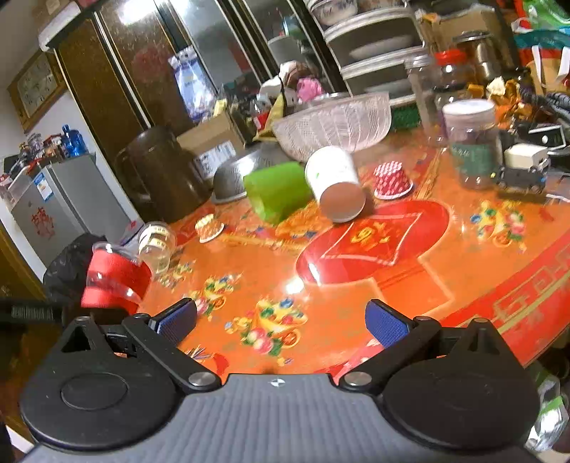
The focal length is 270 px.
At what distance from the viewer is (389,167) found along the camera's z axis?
0.942 ft

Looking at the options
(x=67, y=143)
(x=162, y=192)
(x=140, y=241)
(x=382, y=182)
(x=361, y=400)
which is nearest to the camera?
(x=361, y=400)

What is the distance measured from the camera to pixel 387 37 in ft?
1.332

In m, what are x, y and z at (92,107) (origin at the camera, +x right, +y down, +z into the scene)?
(-0.967, -0.672, 0.983)

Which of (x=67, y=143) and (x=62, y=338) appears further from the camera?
(x=67, y=143)

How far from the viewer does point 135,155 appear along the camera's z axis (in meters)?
0.594

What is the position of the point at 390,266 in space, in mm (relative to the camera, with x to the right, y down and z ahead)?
(92, 24, 209)

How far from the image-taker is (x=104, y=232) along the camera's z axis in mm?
1378

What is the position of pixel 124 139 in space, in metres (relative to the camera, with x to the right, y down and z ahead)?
(-0.786, -0.494, 1.099)

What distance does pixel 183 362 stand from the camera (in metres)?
0.063

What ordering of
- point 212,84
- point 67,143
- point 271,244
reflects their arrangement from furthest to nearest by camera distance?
1. point 67,143
2. point 212,84
3. point 271,244

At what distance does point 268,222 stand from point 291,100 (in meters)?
0.493

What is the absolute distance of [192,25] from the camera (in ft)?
2.960

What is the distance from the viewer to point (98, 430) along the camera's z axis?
0.031 metres

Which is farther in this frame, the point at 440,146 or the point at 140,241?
the point at 140,241

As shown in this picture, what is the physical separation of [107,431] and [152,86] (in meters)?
1.366

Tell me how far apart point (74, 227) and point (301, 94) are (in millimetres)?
1359

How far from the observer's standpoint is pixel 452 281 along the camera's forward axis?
163mm

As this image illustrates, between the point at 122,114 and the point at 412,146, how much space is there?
128.1 cm

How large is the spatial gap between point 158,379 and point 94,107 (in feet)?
4.890

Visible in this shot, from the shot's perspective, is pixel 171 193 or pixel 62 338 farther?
pixel 171 193

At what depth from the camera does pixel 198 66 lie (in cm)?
98.0

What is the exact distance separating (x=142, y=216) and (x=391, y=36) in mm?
1322
